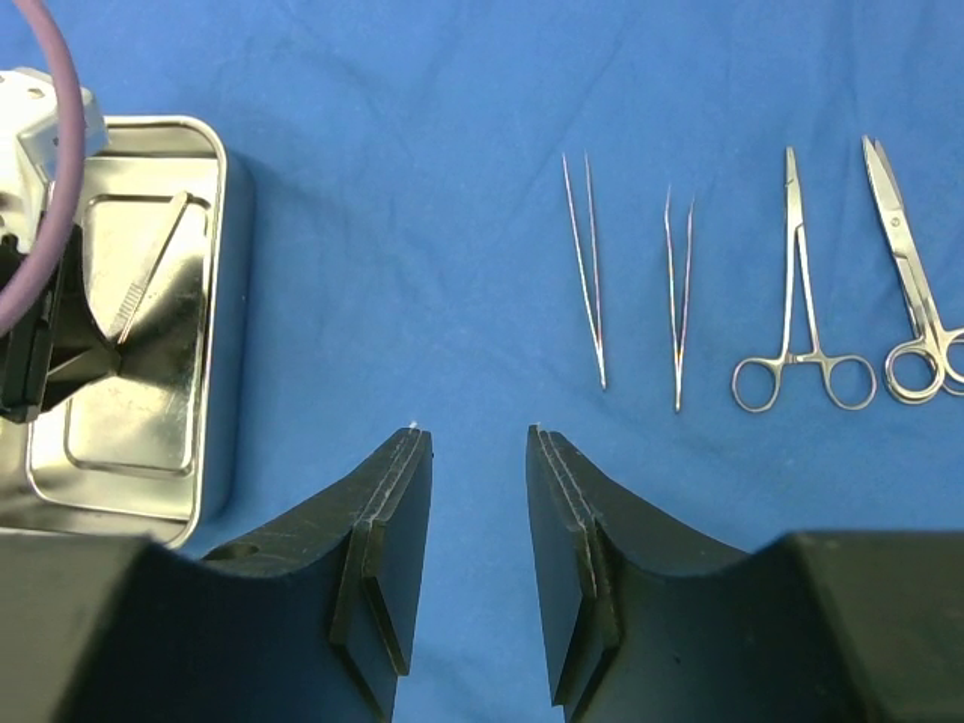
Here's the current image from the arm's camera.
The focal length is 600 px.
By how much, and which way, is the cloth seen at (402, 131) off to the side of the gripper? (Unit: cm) Probably 4.1 centimetres left.
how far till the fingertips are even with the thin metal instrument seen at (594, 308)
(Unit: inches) 5.9 inches ahead.
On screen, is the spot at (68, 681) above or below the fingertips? In the picture, the spot at (68, 681) is below the fingertips.
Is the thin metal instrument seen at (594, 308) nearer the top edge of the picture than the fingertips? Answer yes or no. Yes.
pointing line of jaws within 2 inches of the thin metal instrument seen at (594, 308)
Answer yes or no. No
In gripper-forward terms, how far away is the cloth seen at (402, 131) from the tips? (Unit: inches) Still 9.5 inches.
